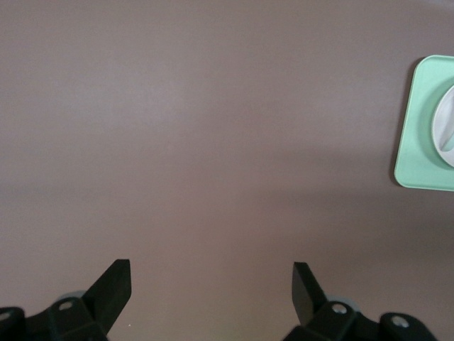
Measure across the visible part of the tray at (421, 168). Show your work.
Physical size ≈ 26.4 cm
Edges: (424, 59), (424, 188)
Size in the image = 188 − 59 = 129 px
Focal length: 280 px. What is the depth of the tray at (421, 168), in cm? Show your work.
Depth = focal length × physical size ÷ size in the image = 280 × 26.4 ÷ 129 = 57.3 cm
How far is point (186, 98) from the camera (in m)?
0.556
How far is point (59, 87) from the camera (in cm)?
55.1
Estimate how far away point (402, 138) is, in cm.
56.7
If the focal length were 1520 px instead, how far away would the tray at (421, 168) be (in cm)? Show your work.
Depth = focal length × physical size ÷ size in the image = 1520 × 26.4 ÷ 129 = 311.1 cm
